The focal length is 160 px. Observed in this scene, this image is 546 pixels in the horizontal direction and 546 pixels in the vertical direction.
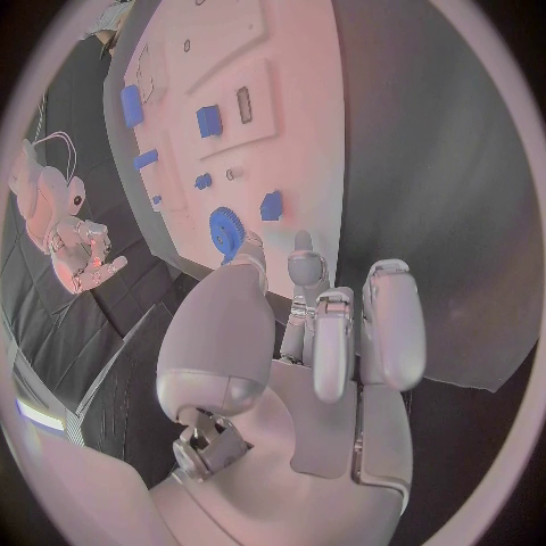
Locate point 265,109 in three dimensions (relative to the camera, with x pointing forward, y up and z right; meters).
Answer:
(0.092, 0.103, -0.008)

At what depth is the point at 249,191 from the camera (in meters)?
0.154

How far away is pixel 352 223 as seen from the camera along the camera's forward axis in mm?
122

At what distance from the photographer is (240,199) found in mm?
166

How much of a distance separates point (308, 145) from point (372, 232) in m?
0.079

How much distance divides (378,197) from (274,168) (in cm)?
9.0

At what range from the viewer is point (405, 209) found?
3.56 inches

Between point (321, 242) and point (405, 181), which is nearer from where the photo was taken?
point (405, 181)

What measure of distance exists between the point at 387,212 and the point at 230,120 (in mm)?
149

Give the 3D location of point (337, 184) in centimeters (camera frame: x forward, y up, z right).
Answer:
(10.7, 5.7, 4.9)

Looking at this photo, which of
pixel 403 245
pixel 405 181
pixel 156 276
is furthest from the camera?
pixel 156 276

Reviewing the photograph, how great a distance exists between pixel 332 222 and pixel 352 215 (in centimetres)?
1.8

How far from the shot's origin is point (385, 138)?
74mm

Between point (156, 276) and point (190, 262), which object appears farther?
point (156, 276)

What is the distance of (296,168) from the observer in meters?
0.117

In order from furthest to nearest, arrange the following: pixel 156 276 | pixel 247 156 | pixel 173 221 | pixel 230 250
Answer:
1. pixel 156 276
2. pixel 173 221
3. pixel 230 250
4. pixel 247 156

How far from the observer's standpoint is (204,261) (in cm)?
30.1

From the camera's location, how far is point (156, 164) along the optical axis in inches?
7.44

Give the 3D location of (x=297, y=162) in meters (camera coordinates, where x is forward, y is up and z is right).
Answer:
(0.113, 0.075, 0.018)

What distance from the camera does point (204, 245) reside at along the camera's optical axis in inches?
10.45

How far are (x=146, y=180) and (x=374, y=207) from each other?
393 millimetres
